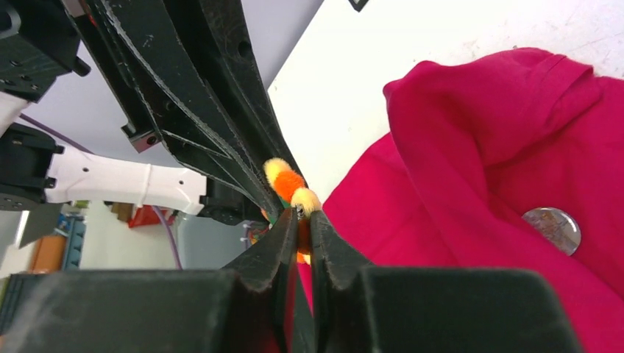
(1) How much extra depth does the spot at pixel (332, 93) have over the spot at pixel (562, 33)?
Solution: 0.251 meters
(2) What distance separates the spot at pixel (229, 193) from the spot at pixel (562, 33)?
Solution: 0.451 meters
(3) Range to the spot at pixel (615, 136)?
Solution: 0.238 meters
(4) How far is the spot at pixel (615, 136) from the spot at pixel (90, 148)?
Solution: 0.877 meters
